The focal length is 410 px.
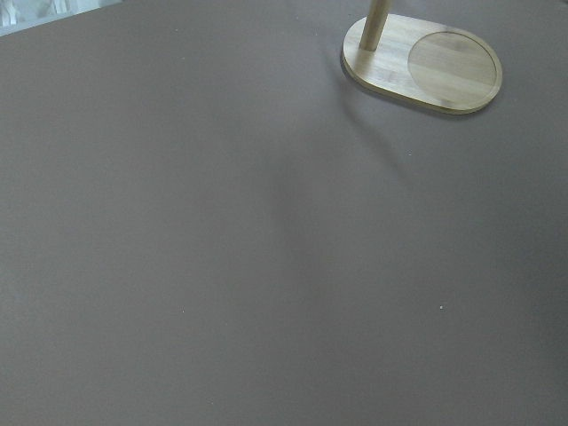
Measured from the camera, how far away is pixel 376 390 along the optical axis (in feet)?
1.392

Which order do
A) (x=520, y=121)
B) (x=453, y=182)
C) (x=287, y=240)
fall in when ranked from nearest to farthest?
(x=287, y=240)
(x=453, y=182)
(x=520, y=121)

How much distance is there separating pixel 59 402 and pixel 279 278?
0.252 metres

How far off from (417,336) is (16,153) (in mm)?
515

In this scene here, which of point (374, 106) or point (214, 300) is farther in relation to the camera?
point (374, 106)

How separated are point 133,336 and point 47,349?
0.289 ft

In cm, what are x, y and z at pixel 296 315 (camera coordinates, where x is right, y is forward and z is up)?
(1.3, 44.7, -10.8)

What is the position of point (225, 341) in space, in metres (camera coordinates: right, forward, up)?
(-0.062, 0.435, -0.133)

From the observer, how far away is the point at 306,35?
0.576 m

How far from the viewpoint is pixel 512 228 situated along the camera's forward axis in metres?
0.489

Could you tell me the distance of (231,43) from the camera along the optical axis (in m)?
0.566

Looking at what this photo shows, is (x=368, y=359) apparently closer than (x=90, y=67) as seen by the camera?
Yes

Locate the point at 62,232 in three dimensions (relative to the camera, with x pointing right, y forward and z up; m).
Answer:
(-0.252, 0.469, -0.019)

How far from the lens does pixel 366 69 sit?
550 millimetres

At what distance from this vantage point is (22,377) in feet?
1.365

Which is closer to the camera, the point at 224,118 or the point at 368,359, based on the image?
the point at 368,359

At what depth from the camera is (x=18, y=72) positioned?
0.539 meters

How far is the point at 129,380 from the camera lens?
1.375ft

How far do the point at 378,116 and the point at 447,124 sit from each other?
0.090 m

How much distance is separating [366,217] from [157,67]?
0.339 m

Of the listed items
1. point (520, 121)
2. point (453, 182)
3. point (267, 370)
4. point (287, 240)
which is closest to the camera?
point (267, 370)

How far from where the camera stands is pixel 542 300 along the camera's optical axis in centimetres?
46.1

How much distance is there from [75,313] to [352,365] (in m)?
0.298
